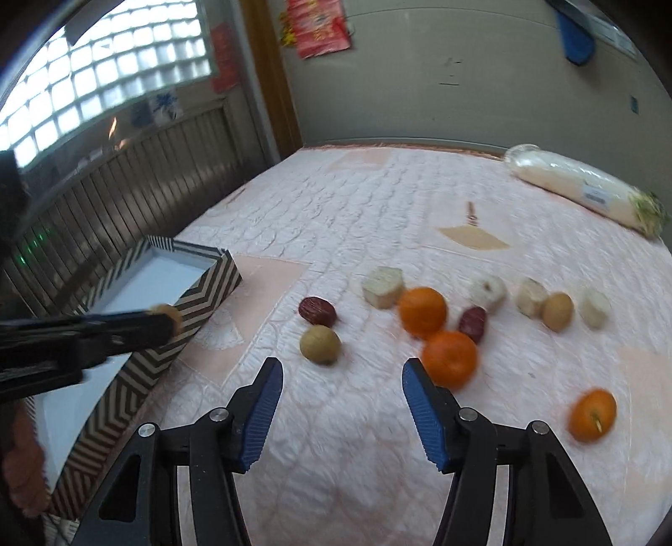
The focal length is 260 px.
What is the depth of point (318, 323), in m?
0.18
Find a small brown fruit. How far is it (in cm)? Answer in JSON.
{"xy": [316, 310], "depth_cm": 17.5}
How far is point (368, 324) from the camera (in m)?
0.18
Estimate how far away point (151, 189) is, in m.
0.40
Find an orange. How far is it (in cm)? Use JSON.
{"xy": [449, 357], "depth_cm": 12.1}
